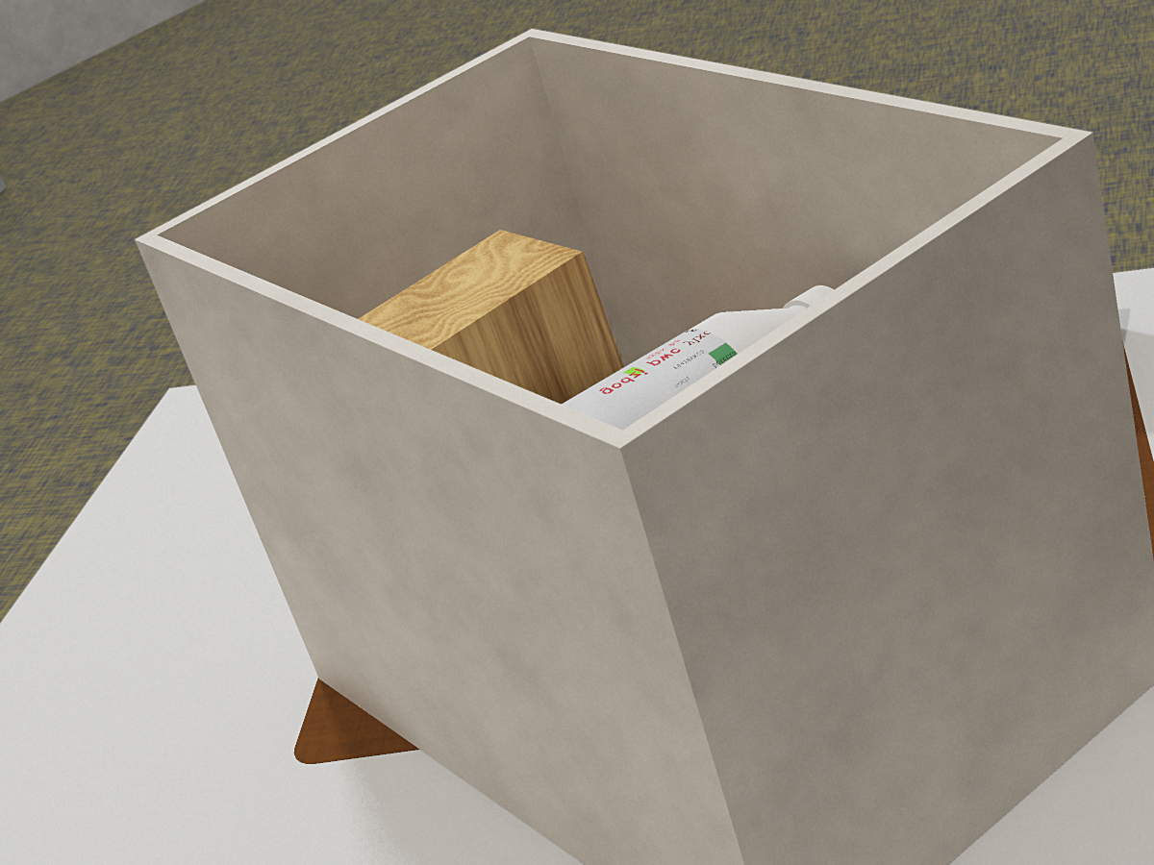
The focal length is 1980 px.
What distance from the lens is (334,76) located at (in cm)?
348.0

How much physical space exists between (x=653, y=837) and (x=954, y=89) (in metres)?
2.215

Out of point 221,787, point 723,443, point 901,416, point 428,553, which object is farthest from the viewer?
point 221,787

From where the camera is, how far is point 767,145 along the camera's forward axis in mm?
750

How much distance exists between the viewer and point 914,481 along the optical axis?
2.021 feet

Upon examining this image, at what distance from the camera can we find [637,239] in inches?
33.78

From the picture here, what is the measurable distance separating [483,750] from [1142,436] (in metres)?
0.326

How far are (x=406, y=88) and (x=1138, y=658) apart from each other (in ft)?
8.969

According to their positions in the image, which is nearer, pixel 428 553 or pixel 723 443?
pixel 723 443

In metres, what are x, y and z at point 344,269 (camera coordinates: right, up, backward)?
(-0.096, 0.067, -0.817)

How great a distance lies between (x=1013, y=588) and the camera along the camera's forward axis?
0.662 m

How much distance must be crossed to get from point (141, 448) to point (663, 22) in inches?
90.67

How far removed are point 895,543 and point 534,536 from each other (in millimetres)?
113

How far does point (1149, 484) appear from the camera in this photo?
833 mm

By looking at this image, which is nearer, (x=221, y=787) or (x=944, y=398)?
(x=944, y=398)

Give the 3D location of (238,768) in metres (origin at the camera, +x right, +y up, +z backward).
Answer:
(-0.142, -0.141, -0.833)

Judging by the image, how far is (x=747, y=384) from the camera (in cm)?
56.1

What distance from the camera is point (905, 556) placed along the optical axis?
0.623 metres

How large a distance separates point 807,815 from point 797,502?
0.109 m

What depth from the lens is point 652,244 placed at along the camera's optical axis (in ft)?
2.790

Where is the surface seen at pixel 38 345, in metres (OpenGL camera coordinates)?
(-0.764, 0.124, -2.817)

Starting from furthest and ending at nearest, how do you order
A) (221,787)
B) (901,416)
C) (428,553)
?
(221,787) > (428,553) > (901,416)
